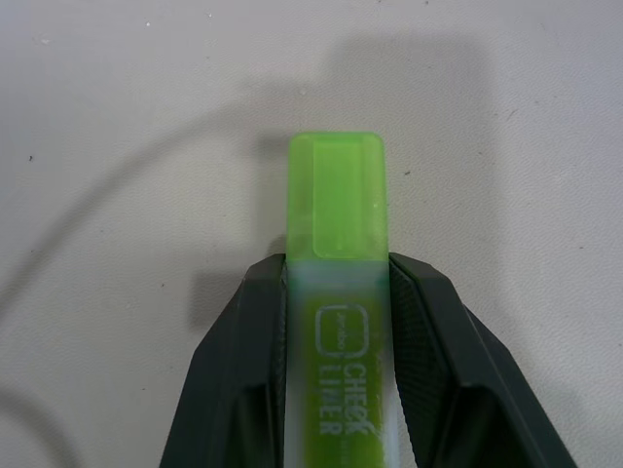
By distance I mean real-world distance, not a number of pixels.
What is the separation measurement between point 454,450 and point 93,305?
0.310ft

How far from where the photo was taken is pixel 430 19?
121mm

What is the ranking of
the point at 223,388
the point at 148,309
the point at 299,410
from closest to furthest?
the point at 223,388 < the point at 299,410 < the point at 148,309

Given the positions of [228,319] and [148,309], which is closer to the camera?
[228,319]

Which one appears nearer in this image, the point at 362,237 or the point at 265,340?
the point at 265,340

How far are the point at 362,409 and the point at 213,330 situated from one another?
0.04 m

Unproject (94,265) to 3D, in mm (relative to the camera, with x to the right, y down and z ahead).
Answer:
(-60, 8, 107)

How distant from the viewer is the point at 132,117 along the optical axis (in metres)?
0.12

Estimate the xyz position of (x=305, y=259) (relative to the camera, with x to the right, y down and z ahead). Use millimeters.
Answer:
(-1, 5, 86)

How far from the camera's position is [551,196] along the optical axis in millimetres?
108

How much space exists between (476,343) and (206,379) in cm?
4.4

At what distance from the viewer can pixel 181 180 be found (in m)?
0.11

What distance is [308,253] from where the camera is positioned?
3.38 inches

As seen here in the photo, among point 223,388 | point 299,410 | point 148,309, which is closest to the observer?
point 223,388

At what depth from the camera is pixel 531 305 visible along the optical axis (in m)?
0.10

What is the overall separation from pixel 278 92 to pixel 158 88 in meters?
0.04

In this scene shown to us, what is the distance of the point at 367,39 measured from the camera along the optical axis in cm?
12.0

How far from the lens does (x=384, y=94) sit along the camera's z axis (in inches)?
4.57

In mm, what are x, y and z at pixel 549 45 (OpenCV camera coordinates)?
(74, -59, 118)

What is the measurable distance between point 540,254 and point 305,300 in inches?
2.70

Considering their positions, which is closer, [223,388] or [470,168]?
[223,388]

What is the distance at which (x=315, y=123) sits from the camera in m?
0.11

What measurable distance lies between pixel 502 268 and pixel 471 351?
0.05 meters
